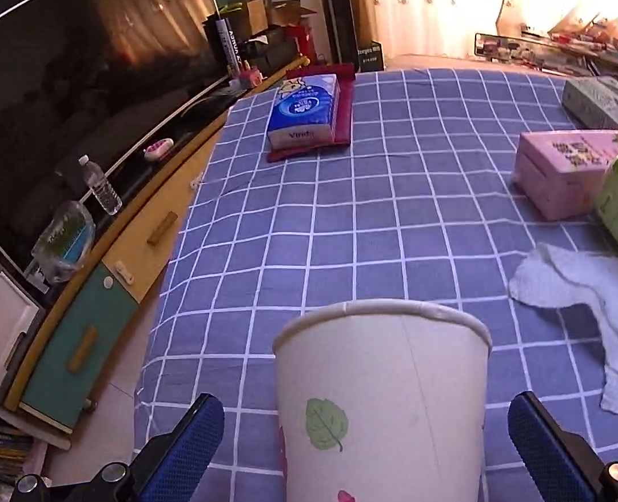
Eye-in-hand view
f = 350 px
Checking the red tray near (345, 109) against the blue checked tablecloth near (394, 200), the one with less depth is the blue checked tablecloth.
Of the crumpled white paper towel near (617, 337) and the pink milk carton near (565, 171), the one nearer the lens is the crumpled white paper towel.
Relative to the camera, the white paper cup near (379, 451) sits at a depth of 78 millimeters.
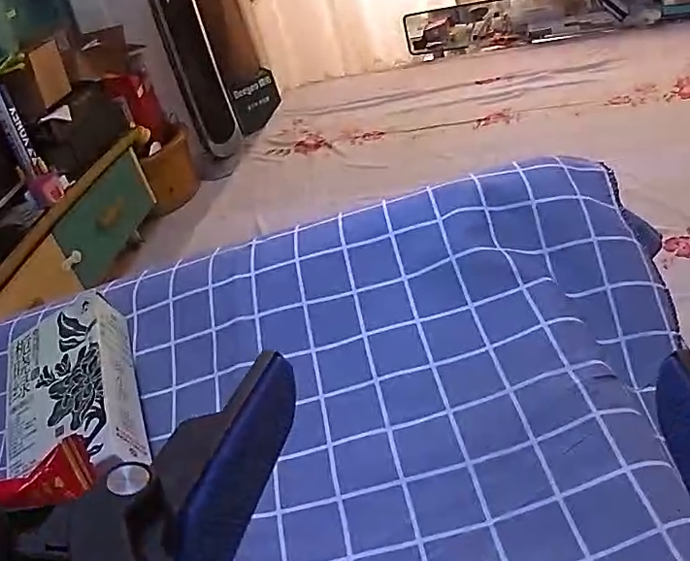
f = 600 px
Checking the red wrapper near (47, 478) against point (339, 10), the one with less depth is the red wrapper near (47, 478).
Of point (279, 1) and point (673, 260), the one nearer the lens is point (673, 260).
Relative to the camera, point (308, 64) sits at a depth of 2717 millimeters.
